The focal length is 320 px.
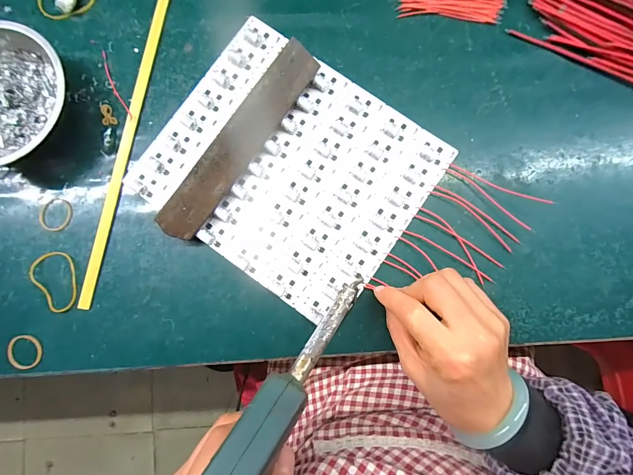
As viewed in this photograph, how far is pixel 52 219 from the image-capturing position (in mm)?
294

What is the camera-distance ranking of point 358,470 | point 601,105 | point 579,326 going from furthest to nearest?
1. point 601,105
2. point 579,326
3. point 358,470

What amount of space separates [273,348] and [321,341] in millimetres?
83

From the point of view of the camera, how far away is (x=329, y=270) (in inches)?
11.24

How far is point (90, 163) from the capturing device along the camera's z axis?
0.30 meters

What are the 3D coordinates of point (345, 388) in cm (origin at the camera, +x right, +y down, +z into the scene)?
(3.0, 15.7, 32.8)

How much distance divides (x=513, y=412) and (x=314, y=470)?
0.15 metres

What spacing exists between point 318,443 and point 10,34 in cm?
46.8

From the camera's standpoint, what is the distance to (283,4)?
12.48 inches

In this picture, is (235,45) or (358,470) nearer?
(358,470)

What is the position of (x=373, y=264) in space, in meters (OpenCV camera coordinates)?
(0.051, 0.025, 0.285)

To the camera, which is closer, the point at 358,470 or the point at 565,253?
the point at 358,470

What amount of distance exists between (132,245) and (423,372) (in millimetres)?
271

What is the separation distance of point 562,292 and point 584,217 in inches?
2.80

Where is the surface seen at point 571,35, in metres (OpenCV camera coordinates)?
(0.245, -0.193, 0.310)

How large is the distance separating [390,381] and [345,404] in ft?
0.16

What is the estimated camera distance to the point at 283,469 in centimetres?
21.0

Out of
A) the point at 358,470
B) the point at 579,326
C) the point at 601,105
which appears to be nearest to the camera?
the point at 358,470

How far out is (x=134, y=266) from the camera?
0.29m

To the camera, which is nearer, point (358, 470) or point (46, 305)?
point (358, 470)

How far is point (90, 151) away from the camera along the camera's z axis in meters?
0.30

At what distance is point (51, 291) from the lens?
0.29m

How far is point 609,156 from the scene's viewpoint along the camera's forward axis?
0.971 ft
